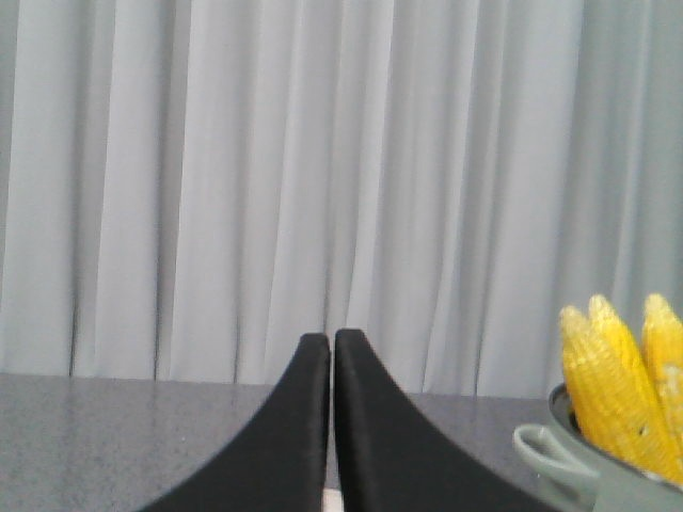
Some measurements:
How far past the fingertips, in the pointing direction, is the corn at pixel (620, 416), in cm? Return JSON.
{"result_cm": 19.4}

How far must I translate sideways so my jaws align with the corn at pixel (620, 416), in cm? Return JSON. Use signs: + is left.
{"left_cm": -20.7}

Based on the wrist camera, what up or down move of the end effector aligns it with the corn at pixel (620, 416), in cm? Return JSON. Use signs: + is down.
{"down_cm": 18.4}

